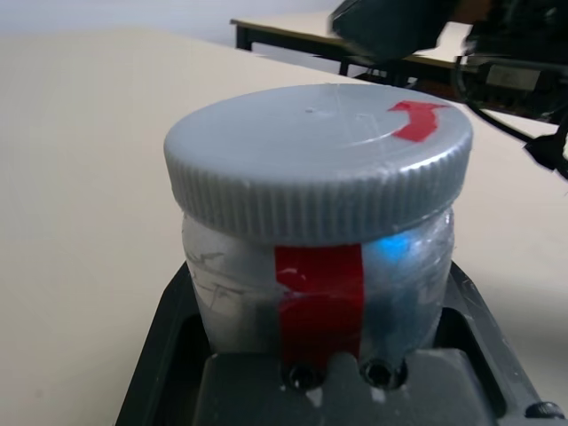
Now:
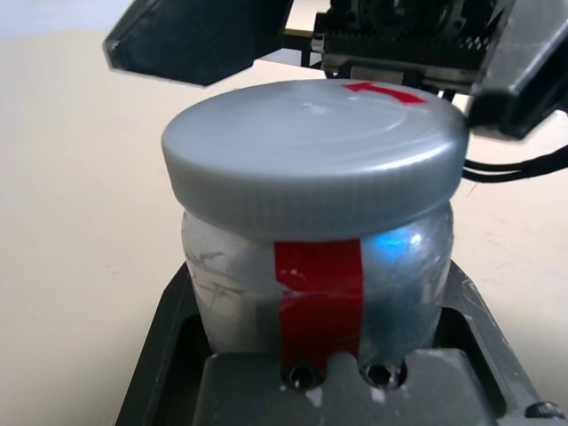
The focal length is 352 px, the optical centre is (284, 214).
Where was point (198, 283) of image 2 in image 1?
on the gripper
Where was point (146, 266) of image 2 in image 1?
hidden
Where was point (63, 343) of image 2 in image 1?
[132, 309]
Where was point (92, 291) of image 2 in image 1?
[158, 265]
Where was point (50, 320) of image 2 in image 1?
[120, 287]
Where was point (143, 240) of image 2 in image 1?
hidden
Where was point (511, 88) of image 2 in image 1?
out of view
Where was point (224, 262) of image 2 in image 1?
moved
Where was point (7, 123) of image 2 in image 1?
[80, 107]
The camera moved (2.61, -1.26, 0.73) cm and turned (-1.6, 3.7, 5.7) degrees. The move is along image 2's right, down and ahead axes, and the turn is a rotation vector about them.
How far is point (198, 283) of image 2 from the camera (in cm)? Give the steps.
Same point in image 1: it moves with the camera, so can't triangulate
Depth ≈ 7.3 cm
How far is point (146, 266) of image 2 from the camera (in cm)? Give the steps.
Same point in image 1: hidden, so can't triangulate
Depth ≈ 24.0 cm
